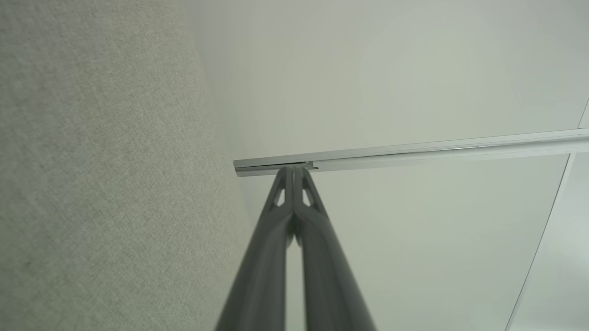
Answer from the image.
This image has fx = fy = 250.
camera to the spot at column 484, row 212 distance pls
[centimetres] Tell me briefly.
Maybe 80.7 centimeters.
Let me know the depth of the spot at column 134, row 235. [centimetres] Tell me briefly.
The depth is 19.2 centimeters.
What distance is the spot at column 183, row 285 from the camera at, in centimetres? Tell me briefly.
Close to 24.6 centimeters.
Estimate the distance from the camera to the spot at column 374, row 282. [centimetres] Tell me briefly.
The spot at column 374, row 282 sits about 101.8 centimeters away.
Give an estimate of the distance between the spot at column 183, row 285 and the spot at column 374, row 282. [centimetres] Tell me briefly.
My estimate is 96.2 centimeters.
